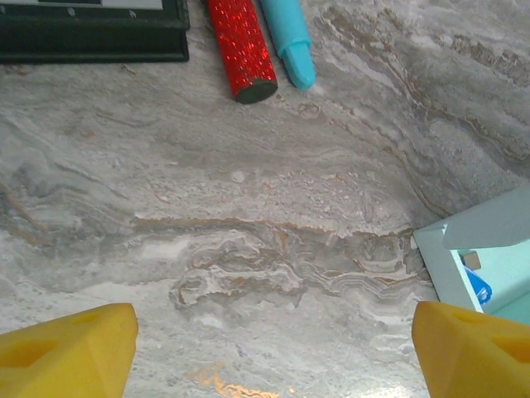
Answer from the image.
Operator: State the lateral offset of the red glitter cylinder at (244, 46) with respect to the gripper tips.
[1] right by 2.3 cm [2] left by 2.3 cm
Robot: [2]
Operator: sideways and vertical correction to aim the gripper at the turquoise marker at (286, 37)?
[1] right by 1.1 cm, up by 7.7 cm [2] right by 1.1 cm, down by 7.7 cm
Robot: [1]
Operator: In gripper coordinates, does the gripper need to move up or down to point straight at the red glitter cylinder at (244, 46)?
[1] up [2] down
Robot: [1]
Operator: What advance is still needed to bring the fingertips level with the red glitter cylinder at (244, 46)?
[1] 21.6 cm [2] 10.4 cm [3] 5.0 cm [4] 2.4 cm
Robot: [1]
